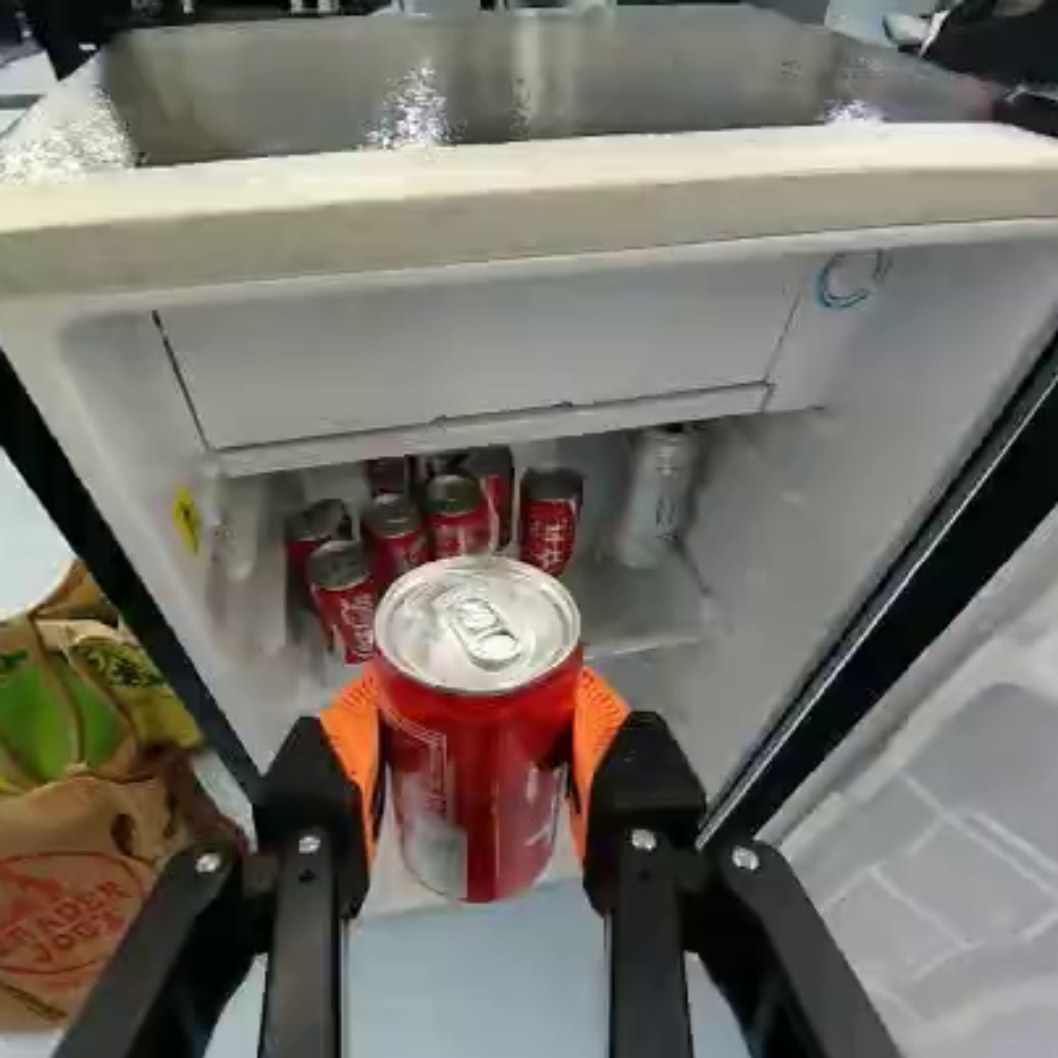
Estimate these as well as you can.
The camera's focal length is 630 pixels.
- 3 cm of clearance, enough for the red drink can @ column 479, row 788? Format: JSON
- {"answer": false}
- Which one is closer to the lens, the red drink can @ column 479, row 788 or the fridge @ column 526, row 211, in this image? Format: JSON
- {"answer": "red drink can"}
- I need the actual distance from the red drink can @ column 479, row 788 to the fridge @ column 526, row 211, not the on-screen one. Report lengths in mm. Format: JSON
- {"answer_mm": 179}
